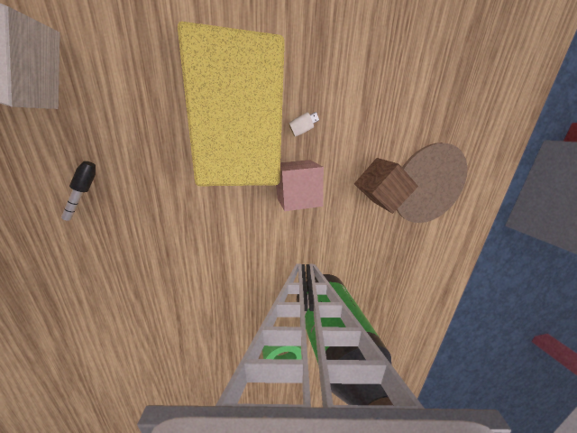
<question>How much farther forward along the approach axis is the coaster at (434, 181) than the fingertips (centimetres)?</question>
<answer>11.9 centimetres</answer>
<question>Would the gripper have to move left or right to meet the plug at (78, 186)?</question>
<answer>Left</answer>
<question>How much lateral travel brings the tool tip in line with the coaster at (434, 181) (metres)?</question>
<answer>Right 0.149 metres</answer>
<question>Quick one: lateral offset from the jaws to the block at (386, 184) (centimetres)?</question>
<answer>Right 7.6 centimetres</answer>
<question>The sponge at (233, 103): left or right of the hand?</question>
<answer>Left</answer>
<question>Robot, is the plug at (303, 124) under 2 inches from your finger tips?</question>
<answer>No</answer>
